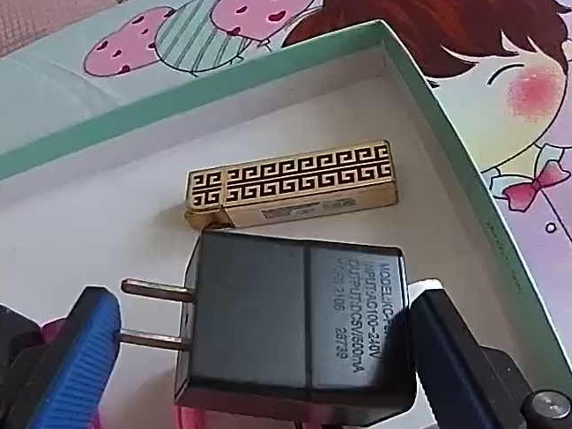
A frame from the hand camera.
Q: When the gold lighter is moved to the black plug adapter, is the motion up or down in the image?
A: Down
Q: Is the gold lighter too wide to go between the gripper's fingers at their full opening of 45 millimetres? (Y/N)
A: N
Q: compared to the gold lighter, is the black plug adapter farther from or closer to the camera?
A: Closer
